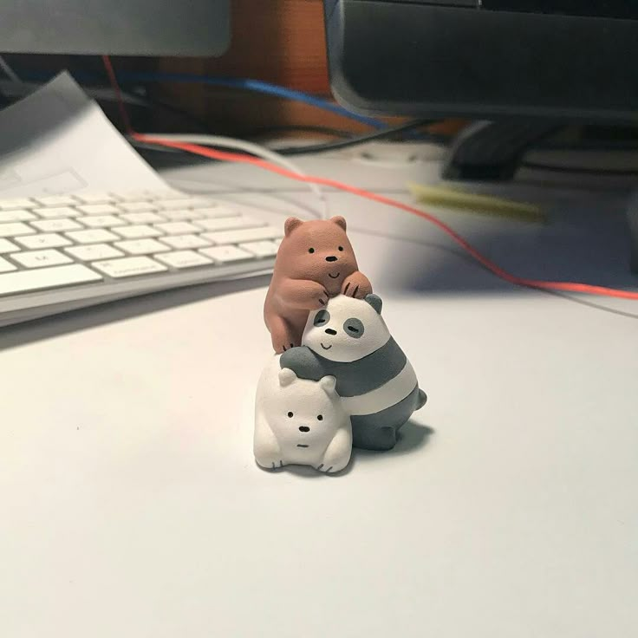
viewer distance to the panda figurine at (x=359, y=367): 0.228 m
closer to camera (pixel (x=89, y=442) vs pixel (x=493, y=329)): Pixel (x=89, y=442)
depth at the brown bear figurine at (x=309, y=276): 0.230 m
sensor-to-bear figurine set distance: 0.228 m
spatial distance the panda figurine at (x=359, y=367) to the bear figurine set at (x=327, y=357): 0.007 m
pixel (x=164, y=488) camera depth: 0.223 m
